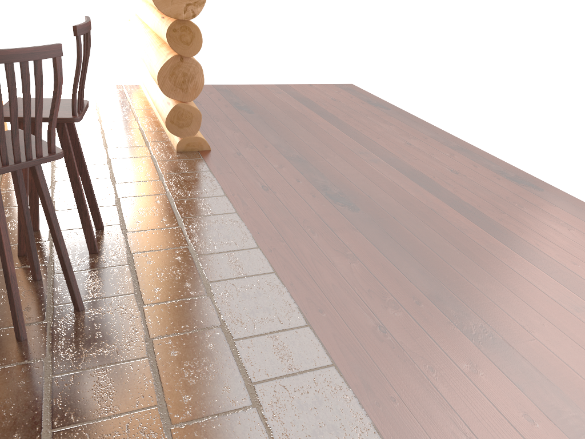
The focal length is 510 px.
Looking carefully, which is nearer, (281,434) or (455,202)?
(281,434)

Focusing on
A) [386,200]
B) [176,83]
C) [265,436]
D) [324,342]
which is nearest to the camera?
[265,436]

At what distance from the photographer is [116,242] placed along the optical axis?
10.6 ft

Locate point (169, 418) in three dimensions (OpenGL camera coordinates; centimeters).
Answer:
(-50, -81, -207)

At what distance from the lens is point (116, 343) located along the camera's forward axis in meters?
2.42

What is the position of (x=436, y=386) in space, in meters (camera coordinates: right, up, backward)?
(0.67, -0.77, -2.35)

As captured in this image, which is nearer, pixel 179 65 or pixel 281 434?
pixel 281 434

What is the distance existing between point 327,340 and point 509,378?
2.93ft

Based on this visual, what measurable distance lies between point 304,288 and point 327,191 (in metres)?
1.44

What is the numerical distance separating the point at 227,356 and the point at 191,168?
92.5 inches

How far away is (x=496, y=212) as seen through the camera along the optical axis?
4133 mm

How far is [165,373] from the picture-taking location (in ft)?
7.48

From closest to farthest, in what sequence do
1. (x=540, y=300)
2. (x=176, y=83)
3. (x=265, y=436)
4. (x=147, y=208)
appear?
1. (x=265, y=436)
2. (x=540, y=300)
3. (x=147, y=208)
4. (x=176, y=83)

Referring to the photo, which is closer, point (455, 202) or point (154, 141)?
point (455, 202)

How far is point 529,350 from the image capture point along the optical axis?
263cm

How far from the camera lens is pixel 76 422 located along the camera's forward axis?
6.60ft

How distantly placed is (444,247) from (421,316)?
0.88 meters

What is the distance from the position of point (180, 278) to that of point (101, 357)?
0.71 metres

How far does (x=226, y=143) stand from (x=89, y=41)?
7.85 feet

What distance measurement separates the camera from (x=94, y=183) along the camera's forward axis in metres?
3.98

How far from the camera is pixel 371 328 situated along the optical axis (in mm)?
2682

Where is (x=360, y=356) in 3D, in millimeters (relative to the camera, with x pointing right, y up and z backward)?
(335, -671, -2485)

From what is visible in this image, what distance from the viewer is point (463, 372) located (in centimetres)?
245
